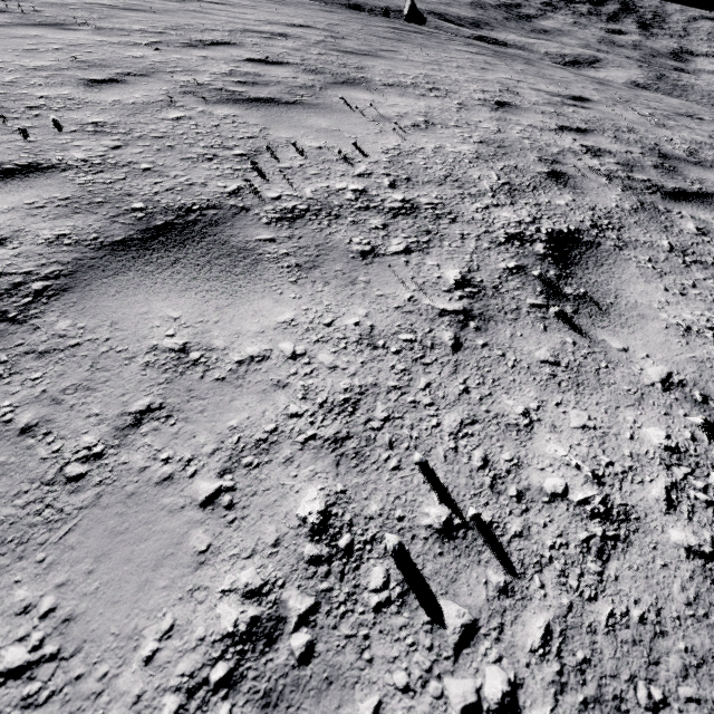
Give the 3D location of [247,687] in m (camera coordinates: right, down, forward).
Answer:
(-0.22, 0.66, 0.71)

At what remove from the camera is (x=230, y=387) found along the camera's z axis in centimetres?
119

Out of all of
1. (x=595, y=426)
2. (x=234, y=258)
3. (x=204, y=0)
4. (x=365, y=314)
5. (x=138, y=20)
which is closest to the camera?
(x=595, y=426)

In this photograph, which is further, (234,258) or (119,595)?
(234,258)

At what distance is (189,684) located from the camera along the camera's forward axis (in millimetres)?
708

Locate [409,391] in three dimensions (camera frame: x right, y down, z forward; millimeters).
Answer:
(189, 121, 1274)

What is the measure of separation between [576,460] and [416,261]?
3.80 ft

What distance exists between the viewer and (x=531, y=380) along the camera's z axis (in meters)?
1.38

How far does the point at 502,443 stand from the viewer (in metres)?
1.17

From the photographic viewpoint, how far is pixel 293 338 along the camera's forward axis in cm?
138

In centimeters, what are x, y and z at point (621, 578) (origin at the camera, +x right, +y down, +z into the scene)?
(69, 58, 94)

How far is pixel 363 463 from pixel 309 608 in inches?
15.0

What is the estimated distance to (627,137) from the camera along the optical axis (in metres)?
4.83

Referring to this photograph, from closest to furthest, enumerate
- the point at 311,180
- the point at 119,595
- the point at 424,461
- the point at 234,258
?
the point at 119,595
the point at 424,461
the point at 234,258
the point at 311,180

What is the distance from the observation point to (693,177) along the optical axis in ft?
12.7

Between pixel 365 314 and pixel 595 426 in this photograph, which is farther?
pixel 365 314

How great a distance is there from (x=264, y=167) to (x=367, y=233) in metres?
0.99

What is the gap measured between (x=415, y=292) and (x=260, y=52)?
5.40 meters

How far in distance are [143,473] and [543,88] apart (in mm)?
9561

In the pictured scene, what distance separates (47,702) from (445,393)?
121 centimetres

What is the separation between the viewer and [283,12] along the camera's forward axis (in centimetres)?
970

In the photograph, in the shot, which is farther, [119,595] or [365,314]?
[365,314]

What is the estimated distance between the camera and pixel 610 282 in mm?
1957
